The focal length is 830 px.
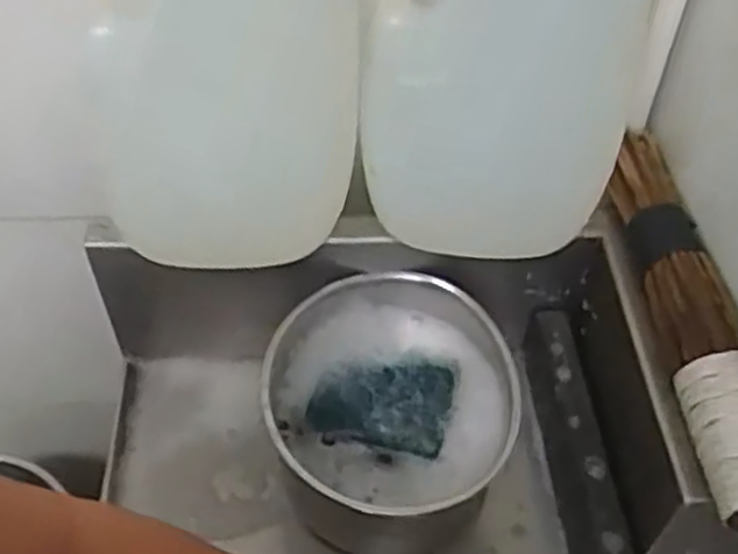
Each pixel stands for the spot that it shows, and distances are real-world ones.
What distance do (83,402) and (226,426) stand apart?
35.4 cm

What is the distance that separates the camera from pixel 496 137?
21.03 inches

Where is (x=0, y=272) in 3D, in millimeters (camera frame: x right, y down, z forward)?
(-381, -4, 863)

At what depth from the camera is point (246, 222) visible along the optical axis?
0.69 metres

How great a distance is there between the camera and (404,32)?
0.51 m

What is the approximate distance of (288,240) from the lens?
0.69 meters

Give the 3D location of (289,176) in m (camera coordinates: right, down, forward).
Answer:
(-0.060, -0.076, 0.626)

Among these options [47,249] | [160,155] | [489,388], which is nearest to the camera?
[489,388]

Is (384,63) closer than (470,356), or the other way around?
(384,63)

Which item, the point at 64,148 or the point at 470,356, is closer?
the point at 470,356

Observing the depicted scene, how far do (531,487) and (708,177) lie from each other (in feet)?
0.86

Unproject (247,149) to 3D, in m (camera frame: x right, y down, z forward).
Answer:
(-0.091, -0.095, 0.619)

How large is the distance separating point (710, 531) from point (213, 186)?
1.456ft

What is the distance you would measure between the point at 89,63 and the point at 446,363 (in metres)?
0.34

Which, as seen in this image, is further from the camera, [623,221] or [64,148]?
[64,148]

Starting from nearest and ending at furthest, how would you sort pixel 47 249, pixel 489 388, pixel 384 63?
pixel 384 63 → pixel 489 388 → pixel 47 249

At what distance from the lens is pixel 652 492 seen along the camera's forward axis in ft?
1.68

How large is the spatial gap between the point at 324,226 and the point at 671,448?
0.30 meters

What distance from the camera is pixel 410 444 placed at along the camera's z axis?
57.5 centimetres

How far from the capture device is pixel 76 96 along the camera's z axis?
2.098ft

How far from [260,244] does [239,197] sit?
2.06 inches

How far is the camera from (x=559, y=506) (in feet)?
2.00

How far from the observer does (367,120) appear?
0.55 m
